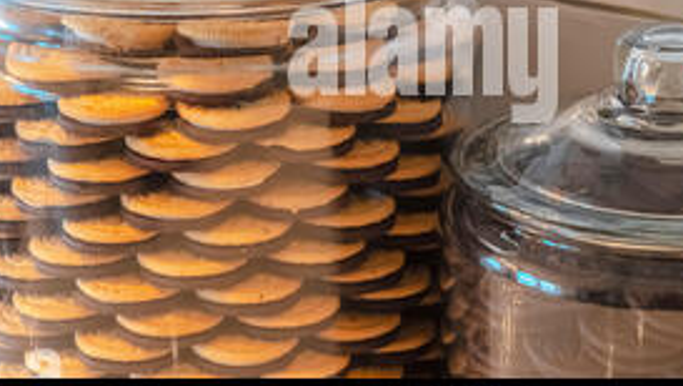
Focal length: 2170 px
Operator: Tell me how long the round cookie seen at 236,119 is, end to end. In centimetres, please. Leave out the unit.
Robot: 4.7
Operator: Find the distance between the round cookie seen at 236,119 and the camera. In centimetres, please. Leave out the unit.
Robot: 88.9
